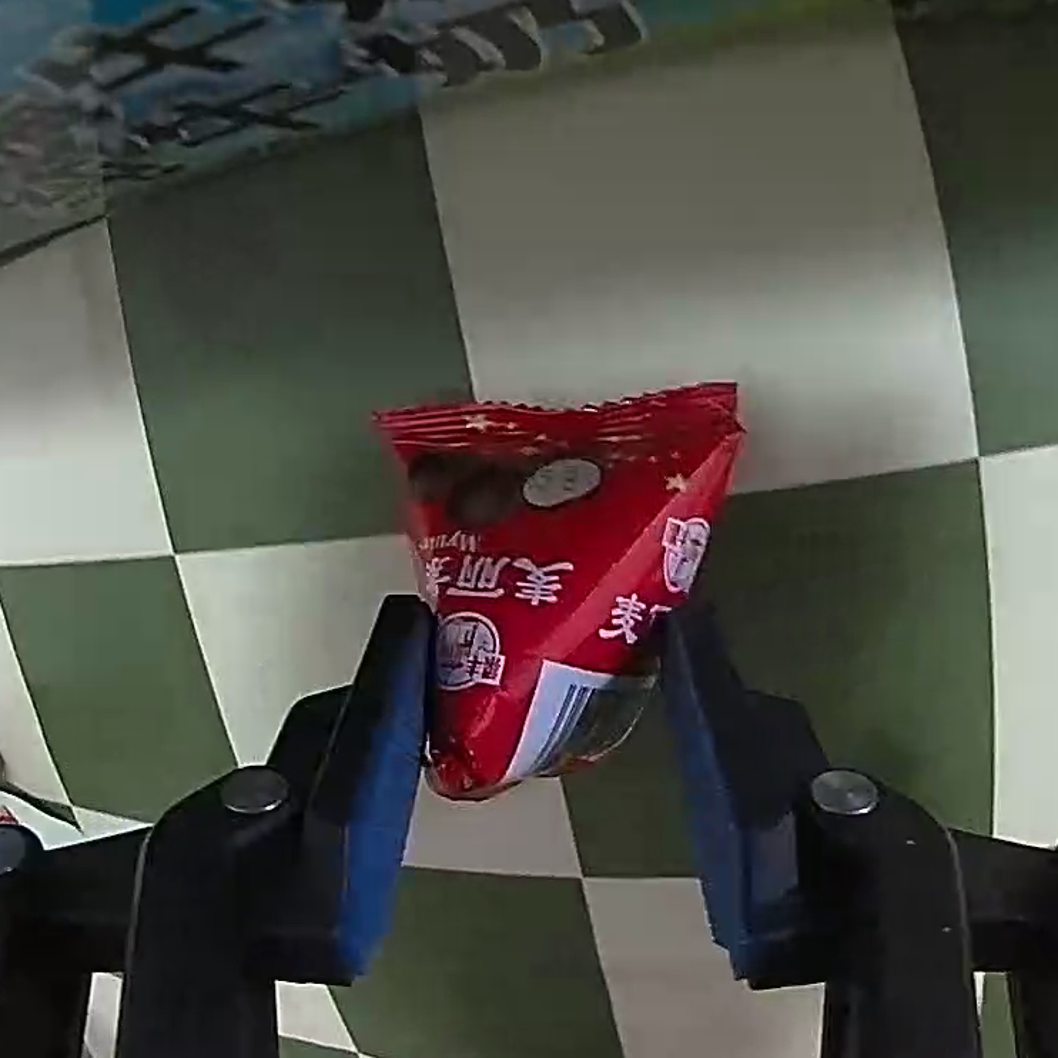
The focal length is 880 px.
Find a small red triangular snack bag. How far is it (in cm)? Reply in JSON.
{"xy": [555, 526], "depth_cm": 11.7}
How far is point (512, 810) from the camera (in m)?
0.160
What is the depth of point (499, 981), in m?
0.169
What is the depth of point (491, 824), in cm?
16.2
